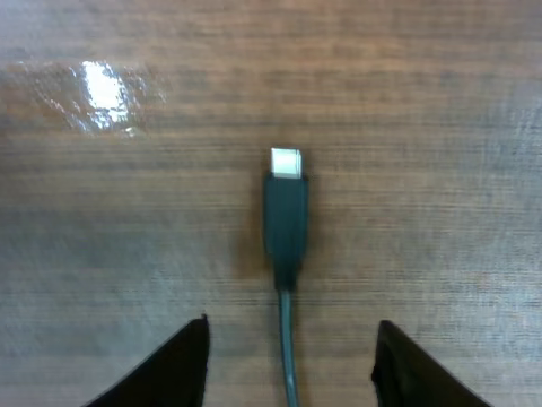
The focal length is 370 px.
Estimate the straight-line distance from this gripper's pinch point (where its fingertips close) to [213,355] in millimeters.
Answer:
41

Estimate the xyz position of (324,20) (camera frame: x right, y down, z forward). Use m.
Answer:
(0.013, -0.044, 0.088)

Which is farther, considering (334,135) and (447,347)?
(447,347)

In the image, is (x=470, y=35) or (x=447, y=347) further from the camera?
(x=447, y=347)

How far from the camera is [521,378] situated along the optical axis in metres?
0.119

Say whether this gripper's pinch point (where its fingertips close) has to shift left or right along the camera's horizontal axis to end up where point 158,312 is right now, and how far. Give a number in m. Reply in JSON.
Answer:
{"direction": "left", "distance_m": 0.041}

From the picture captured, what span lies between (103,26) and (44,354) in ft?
0.348

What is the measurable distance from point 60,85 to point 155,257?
0.053 m

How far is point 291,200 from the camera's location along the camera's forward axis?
10.0cm

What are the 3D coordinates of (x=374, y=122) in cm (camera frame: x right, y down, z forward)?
(2.7, -2.1, 9.5)

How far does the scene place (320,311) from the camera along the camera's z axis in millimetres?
115

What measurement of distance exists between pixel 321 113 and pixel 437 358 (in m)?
0.089

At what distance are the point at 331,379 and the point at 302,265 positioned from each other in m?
0.045

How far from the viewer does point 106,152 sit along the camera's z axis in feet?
0.336

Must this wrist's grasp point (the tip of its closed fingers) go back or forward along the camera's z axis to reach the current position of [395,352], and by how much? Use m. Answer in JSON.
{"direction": "back", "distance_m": 0.021}

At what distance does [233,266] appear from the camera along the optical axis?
0.112 metres

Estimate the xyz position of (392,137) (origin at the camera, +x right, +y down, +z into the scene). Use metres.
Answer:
(0.033, -0.018, 0.096)

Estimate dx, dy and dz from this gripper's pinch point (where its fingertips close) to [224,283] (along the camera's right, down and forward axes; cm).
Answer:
(-2.0, -1.0, 1.9)

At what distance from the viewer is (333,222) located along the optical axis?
0.105 metres

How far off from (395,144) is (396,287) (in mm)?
44

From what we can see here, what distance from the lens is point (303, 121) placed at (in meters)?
0.096

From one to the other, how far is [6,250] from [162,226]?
1.93 inches

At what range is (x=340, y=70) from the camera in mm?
92

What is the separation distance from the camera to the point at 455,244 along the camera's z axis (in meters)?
0.105

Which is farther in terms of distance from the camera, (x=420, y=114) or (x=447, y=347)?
(x=447, y=347)
